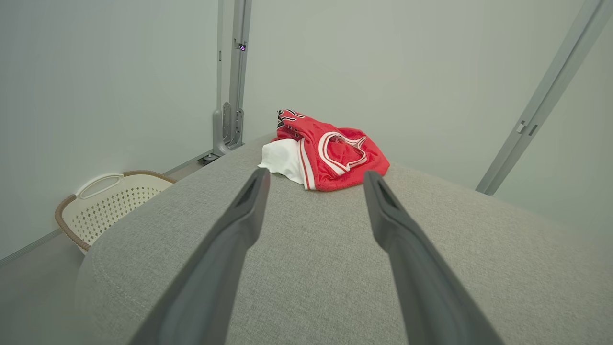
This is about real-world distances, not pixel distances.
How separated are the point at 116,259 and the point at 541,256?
0.550m

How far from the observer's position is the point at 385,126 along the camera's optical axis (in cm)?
79.4

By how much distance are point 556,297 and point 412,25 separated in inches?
27.11

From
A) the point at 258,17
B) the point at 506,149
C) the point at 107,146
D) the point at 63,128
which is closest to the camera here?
the point at 63,128

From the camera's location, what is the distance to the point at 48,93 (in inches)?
16.07

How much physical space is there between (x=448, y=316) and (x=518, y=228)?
46.6 cm

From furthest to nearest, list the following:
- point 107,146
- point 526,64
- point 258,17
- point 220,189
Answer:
point 258,17, point 526,64, point 107,146, point 220,189

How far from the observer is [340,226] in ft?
0.996

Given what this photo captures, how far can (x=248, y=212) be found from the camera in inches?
3.00

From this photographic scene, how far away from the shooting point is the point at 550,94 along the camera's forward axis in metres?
0.601

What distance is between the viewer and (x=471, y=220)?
36.5 centimetres

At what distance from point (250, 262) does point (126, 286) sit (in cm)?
12.0

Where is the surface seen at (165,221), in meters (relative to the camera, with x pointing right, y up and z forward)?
(-0.167, -0.068, 0.276)

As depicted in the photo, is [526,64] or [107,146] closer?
[107,146]

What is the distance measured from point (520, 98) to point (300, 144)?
2.193ft

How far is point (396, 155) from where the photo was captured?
0.817m

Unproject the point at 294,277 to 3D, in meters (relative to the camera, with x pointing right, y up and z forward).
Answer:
(-0.011, -0.116, 0.239)

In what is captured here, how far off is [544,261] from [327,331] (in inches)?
13.23

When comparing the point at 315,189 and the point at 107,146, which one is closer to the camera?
the point at 315,189

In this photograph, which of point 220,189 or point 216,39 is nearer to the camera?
point 220,189

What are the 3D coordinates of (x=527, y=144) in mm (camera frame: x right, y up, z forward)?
(659, 59, 666)

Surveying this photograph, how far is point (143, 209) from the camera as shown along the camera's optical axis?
29.9 cm

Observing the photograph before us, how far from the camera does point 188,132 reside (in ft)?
2.590
